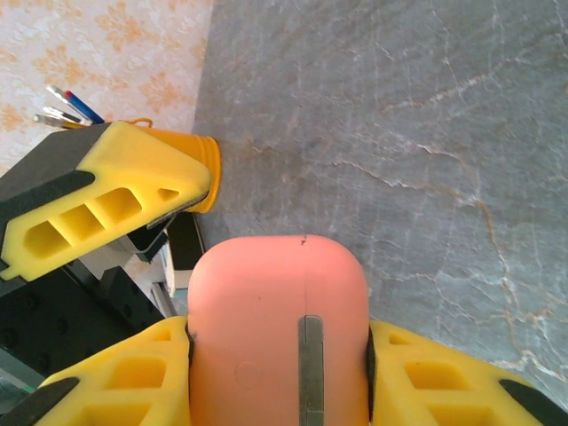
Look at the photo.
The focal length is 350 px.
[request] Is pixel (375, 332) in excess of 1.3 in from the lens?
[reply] yes
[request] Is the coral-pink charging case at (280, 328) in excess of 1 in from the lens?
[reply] yes
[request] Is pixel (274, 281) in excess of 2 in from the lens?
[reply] yes
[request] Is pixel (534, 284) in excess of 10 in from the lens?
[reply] no
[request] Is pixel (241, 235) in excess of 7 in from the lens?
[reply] yes
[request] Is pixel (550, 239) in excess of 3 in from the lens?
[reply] yes
